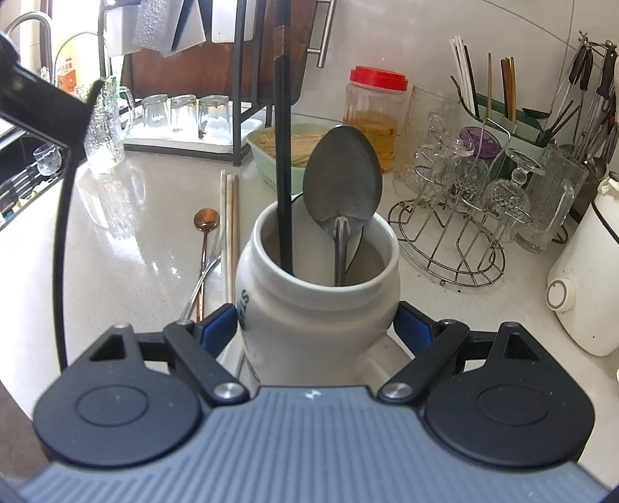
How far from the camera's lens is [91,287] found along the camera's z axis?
0.736 feet

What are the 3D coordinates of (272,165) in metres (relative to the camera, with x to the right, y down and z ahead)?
(-0.046, -0.085, 0.320)

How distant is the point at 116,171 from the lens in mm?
391

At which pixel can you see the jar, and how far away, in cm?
[317,294], 9.1 cm

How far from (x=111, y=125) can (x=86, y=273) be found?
0.942 feet

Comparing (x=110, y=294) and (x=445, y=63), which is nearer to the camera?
(x=110, y=294)

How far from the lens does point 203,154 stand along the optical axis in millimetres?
429

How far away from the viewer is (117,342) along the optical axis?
0.070m

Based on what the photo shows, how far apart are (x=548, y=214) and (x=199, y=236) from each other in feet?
1.427

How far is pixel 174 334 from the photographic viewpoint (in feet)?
0.249

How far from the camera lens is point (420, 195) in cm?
35.6

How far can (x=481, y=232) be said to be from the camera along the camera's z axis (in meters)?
0.360

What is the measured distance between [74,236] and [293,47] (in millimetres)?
427

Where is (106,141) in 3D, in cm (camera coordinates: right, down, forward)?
(-35.5, -16.7, 37.7)

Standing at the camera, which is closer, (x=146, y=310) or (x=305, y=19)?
(x=146, y=310)

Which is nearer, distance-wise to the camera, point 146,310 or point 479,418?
point 479,418

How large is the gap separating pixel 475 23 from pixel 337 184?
49.5 cm

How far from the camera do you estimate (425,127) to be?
395mm
